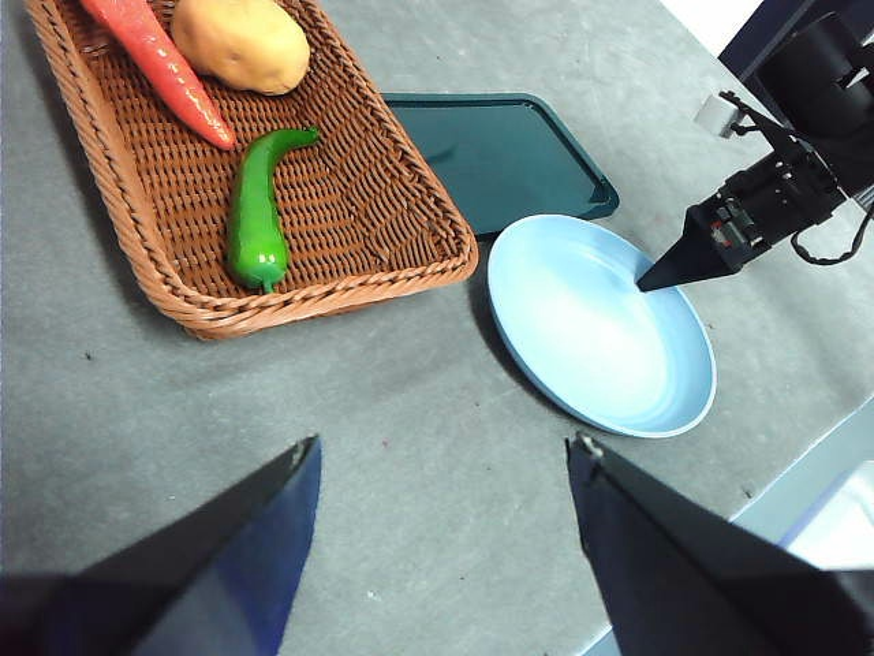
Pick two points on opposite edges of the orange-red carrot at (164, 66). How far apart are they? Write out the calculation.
Actual size ≈ 2.5 cm
Endpoints: (148, 80), (180, 53)
Size in pixels = sqrt((180 - 148)^2 + (80 - 53)^2) = 42 px
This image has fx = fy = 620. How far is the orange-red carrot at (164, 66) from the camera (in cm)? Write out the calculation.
Distance = focal length * actual size / size in pixels = 620 * 2.5 / 42 = 36.9 cm
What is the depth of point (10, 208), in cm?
33.5
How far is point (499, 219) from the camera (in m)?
0.511
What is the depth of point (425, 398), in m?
0.381
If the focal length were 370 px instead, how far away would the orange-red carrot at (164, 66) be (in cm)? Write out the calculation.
Distance = focal length * actual size / size in pixels = 370 * 2.5 / 42 = 22.0 cm
